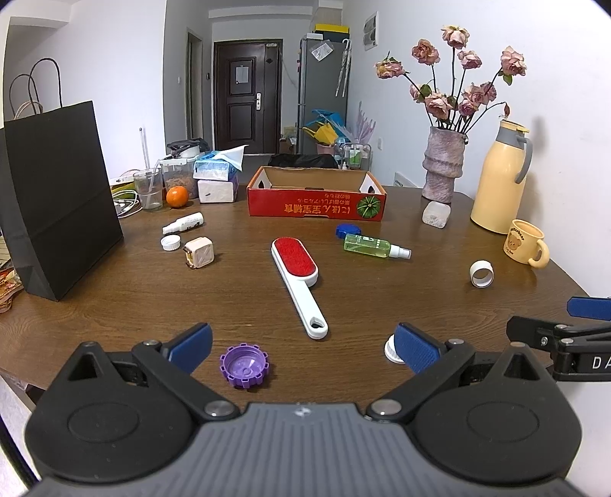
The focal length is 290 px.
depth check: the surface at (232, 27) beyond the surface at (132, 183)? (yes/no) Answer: yes
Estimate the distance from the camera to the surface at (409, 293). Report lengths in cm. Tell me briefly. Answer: That's 44.0 cm.
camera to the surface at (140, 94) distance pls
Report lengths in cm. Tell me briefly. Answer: Roughly 222.0 cm from the viewpoint.
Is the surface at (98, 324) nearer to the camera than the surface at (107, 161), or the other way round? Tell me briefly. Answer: Closer: the surface at (98, 324)
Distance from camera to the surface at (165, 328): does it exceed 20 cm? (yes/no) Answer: yes
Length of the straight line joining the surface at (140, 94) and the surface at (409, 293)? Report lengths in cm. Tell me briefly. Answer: It comes to 306.9 cm.
